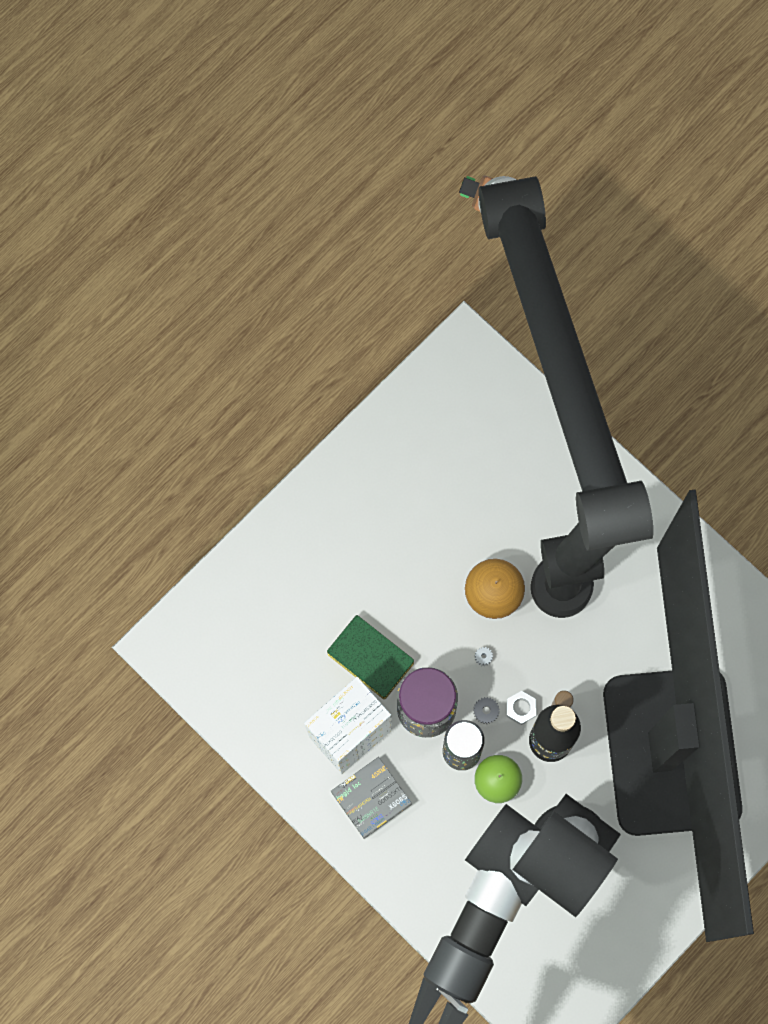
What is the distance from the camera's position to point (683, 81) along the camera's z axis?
12.049 ft

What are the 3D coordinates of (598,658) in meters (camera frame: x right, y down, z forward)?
(0.297, 0.203, 2.808)

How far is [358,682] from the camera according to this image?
104.15 inches

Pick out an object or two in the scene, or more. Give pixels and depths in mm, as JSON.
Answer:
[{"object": "gear", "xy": [483, 660], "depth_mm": 2794}, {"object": "box", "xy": [349, 725], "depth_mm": 2632}]

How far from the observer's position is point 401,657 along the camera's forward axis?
2.782 metres

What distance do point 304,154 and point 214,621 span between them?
114.7cm

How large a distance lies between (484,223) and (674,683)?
0.658 metres

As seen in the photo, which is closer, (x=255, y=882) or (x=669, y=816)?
(x=669, y=816)

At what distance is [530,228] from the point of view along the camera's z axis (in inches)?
95.76

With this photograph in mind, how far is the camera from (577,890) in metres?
2.238

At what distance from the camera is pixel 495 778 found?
2711 mm

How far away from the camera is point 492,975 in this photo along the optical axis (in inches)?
106.70

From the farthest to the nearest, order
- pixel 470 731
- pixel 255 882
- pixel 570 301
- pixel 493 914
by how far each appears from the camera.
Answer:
pixel 570 301 > pixel 255 882 > pixel 470 731 > pixel 493 914

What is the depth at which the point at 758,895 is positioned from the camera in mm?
3335

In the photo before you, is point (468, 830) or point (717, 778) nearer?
point (717, 778)

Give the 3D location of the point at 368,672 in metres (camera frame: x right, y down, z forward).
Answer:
(-0.021, 0.220, 2.778)

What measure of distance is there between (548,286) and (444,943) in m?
0.770

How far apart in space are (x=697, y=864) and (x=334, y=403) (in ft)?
4.038
